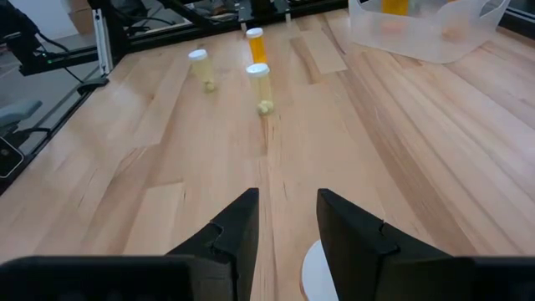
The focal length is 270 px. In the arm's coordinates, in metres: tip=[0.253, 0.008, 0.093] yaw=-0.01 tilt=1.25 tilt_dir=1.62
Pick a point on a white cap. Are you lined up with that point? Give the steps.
White cap: pixel (318, 272)
Spot straight below the gripper: below the image
Error right in the image ≈ 0.007 m
Error up in the image ≈ 0.021 m
Image right, in the arm's axes = (cos(yaw), sin(yaw)) = (cos(-0.01), sin(-0.01)) = (1.000, -0.010)
Image up, in the arm's axes = (-sin(yaw), cos(yaw)) = (0.010, 1.000)
Move = error right × image right + error up × image up = 0.007 × (1.000, -0.010) + 0.021 × (0.010, 1.000) = (0.007, 0.021) m
Goal = tip + move = (0.253, 0.008) + (0.007, 0.021) = (0.260, 0.029) m
Length of the move = √(0.007² + 0.021²) = 0.022 m
Lined up (within 0.02 m)? 0.022 ≥ 0.02, so no
